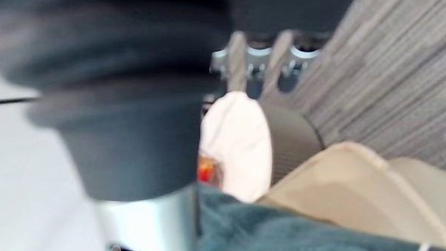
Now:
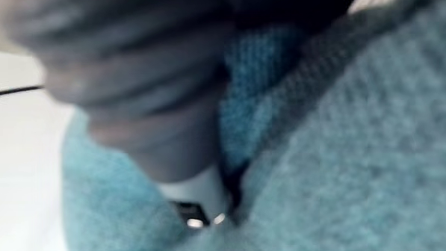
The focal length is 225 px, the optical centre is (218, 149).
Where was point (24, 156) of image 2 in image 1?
[42, 171]
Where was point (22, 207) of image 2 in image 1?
[30, 222]
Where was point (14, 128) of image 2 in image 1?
[39, 143]
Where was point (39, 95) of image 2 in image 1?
hidden
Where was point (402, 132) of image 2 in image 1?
out of view
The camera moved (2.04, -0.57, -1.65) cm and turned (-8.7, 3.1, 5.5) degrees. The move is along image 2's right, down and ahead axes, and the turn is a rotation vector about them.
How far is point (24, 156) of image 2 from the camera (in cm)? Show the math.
Match in image 1: (42, 171)
Lens distortion: small
Corrected for the turn = (42, 171) rotated by (8.7, -3.1, -5.5) degrees = (25, 155)
Parallax in x = 25 - 24 = 1 px, too small to triangulate
Estimated depth ≈ 95.7 cm
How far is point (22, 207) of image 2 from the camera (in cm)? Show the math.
Match in image 1: (30, 222)
Lens distortion: small
Corrected for the turn = (30, 222) rotated by (8.7, -3.1, -5.5) degrees = (24, 206)
Parallax in x = 24 - 22 = 2 px, too small to triangulate
Estimated depth ≈ 85.3 cm
